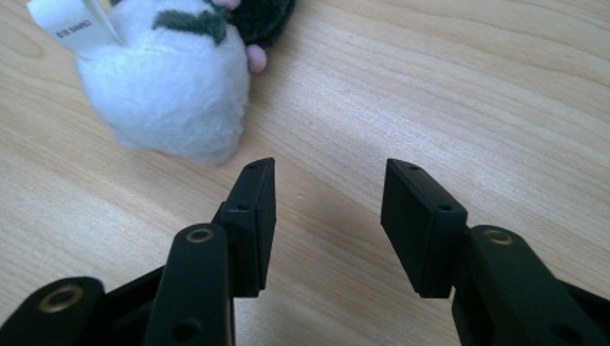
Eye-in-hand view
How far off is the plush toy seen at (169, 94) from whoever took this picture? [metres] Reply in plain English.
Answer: The camera is 0.087 metres from the plush toy seen at (169, 94).
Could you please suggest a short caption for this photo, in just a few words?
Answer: Soft toy on wooden surface
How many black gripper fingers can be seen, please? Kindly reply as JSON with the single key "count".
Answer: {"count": 2}
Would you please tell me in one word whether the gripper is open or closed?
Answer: Open
